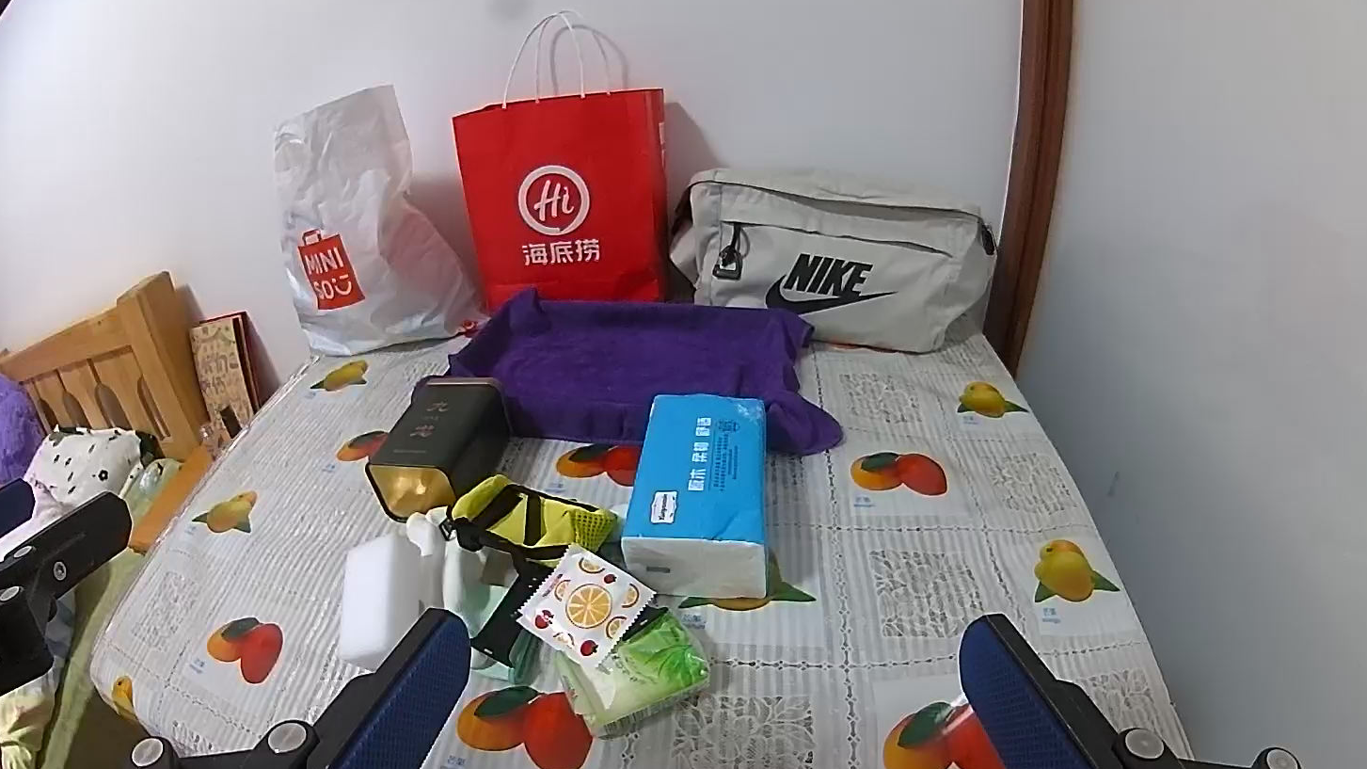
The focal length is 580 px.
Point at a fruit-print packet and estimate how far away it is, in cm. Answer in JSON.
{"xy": [586, 605], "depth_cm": 32.6}
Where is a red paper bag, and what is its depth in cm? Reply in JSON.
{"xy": [564, 180], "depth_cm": 58.6}
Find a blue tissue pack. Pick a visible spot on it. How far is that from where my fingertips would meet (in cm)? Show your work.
Where the fingertips would meet: pixel (720, 608), depth ≈ 12.9 cm
Blue tissue pack: pixel (695, 520), depth ≈ 35.0 cm
Ahead = object depth - fingertip depth = 35.0 - 12.9 = 22.1 cm
Right of the fingertips ≈ -1.3 cm
Down from the fingertips ≈ 0.7 cm
Straight-line distance = sqrt(ahead^2 + right^2 + down^2) = sqrt(22.1^2 + (-1.3)^2 + 0.7^2) = 22.1 cm
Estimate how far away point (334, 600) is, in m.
0.353
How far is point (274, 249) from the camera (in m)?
0.708
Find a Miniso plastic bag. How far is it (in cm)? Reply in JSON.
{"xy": [372, 274], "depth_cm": 55.8}
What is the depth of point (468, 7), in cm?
53.3
